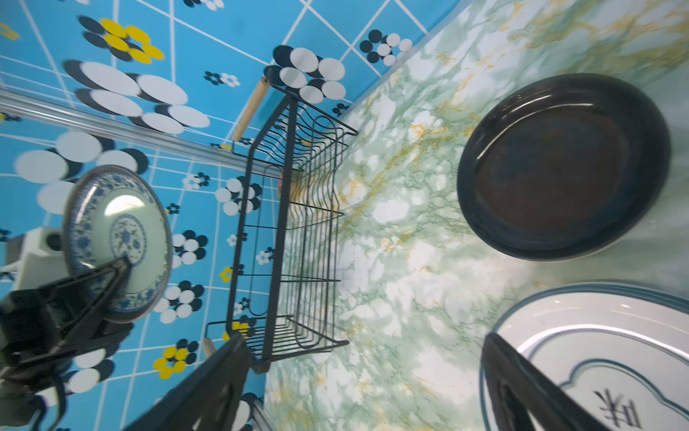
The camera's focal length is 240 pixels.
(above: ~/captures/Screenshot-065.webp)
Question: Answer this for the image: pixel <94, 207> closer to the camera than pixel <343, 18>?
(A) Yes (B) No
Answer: (A)

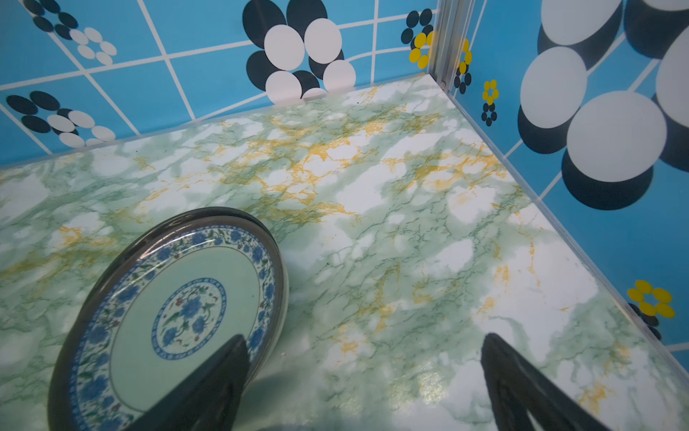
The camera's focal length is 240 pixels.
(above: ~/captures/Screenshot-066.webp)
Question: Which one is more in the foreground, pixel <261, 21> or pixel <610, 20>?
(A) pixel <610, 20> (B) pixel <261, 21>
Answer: (A)

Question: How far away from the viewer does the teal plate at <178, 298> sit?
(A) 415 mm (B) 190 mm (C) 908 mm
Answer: (B)

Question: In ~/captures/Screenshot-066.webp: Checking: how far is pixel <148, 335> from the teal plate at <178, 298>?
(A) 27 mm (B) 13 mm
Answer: (A)

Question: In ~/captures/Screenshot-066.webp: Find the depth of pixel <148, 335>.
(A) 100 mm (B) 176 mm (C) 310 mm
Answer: (B)

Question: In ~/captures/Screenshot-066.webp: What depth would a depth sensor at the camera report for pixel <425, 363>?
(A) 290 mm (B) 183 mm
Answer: (B)

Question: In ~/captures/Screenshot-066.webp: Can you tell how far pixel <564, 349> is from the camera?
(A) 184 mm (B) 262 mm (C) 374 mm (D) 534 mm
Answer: (A)

